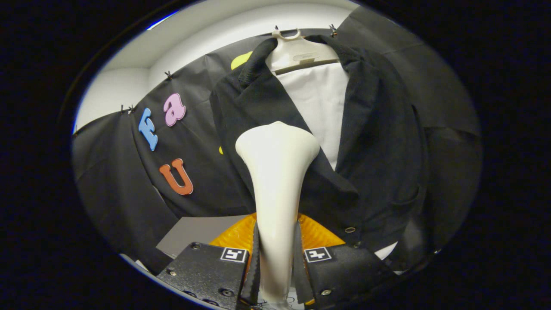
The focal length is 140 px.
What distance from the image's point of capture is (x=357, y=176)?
197mm

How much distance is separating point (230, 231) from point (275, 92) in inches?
8.24

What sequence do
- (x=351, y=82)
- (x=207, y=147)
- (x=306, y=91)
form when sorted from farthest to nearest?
(x=207, y=147) → (x=306, y=91) → (x=351, y=82)

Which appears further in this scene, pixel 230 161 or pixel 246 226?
pixel 230 161

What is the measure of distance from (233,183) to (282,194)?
28.59 inches

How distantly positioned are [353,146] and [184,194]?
1067mm

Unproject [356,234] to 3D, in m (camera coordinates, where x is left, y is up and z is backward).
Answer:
(-0.170, -0.194, -0.222)

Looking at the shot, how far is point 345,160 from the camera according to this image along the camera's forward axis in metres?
0.195

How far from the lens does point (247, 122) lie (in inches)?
8.07

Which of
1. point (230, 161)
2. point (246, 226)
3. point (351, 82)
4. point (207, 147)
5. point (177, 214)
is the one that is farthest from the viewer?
point (177, 214)

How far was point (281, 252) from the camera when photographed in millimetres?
94

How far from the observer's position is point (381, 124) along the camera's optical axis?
16.3cm

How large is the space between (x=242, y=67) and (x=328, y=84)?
0.156 meters

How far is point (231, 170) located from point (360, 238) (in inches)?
13.71

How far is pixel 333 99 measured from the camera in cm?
18.5

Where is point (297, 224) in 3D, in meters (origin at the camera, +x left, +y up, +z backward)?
(-0.017, -0.070, -0.111)

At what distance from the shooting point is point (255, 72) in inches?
7.16

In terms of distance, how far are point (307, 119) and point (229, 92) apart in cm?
14.4

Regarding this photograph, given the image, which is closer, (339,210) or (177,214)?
(339,210)

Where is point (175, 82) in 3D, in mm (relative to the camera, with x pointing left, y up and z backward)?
(647, 540, -543)

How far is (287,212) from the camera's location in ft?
0.374

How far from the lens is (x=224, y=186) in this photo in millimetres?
785
